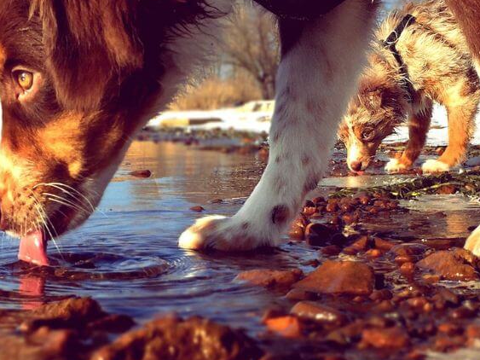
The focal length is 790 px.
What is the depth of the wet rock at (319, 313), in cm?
38.1
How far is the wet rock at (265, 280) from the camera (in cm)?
46.9
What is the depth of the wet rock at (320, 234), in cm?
68.2
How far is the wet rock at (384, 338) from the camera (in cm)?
34.3
